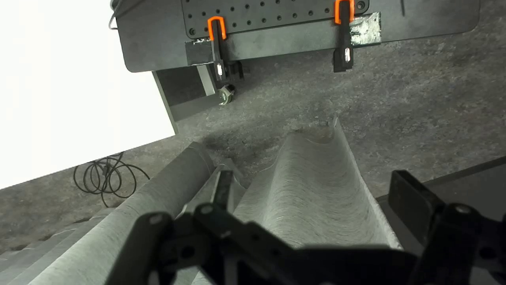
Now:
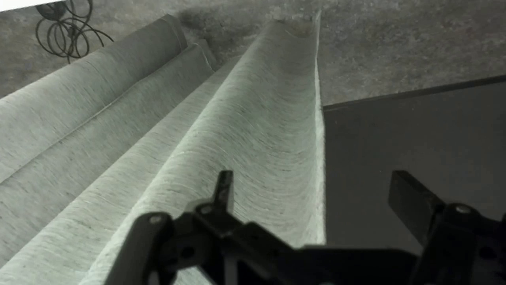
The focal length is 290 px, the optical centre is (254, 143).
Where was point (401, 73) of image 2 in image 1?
[430, 159]
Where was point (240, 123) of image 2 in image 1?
hidden
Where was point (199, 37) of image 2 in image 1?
[223, 156]
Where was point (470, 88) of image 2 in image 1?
out of view
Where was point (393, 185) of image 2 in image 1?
on the gripper
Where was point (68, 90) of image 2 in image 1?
[111, 241]
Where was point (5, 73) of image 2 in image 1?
[42, 217]
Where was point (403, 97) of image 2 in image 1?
[440, 181]
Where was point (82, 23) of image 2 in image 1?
[115, 161]
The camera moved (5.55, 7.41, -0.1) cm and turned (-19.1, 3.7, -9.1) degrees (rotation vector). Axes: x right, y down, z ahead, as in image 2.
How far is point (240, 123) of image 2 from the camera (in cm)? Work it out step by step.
In image 1: hidden, so can't triangulate
Depth by eye ≈ 52.0 cm
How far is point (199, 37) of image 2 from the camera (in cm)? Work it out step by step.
In image 1: (223, 156)
Lens distortion: small
Without the rotation = (223, 156) rotated by (19.1, -3.7, 9.1) degrees = (208, 50)
Disparity in y = 50 - 37 = 13 px
Pixels from centre = 50 - 143 = -93 px
Depth = (focal length × move down - pixels from centre × move ahead) / disparity = (290 × 7.41 - (-93) × (-0.1)) / 13 = (2148.9 - 9.3) / 13 = 2139.6 / 13 = 164.6 cm
